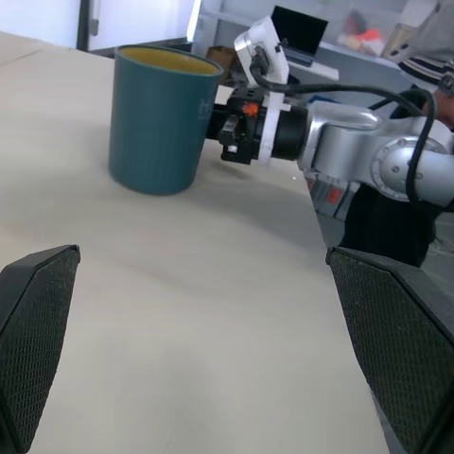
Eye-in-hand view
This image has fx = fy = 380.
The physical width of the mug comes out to 7.6cm.
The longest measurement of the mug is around 12.7cm.
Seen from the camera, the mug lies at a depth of 27.7cm.
